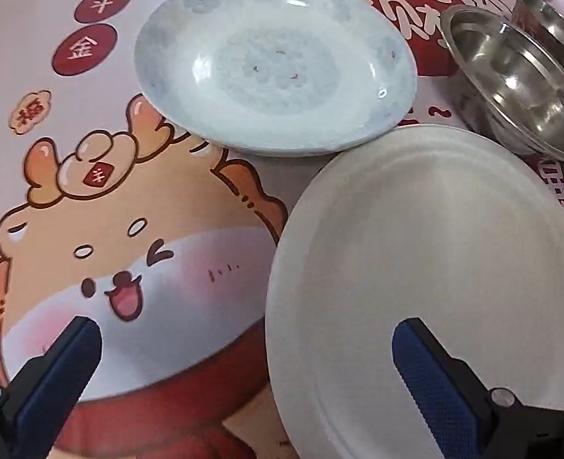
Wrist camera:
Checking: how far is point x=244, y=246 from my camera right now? 6.9 inches
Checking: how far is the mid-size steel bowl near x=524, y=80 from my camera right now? 9.3 inches
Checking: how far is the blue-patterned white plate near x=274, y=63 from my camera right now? 8.5 inches
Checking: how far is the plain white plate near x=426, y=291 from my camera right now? 7.0 inches
